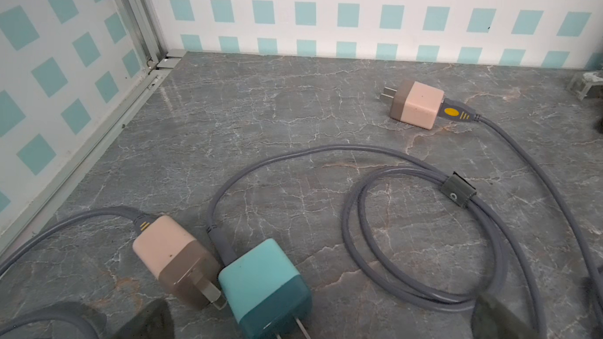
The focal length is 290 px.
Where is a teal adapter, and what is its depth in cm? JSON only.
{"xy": [264, 297], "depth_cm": 16.4}
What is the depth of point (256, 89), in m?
0.35
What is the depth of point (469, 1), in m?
0.39
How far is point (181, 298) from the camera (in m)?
0.17
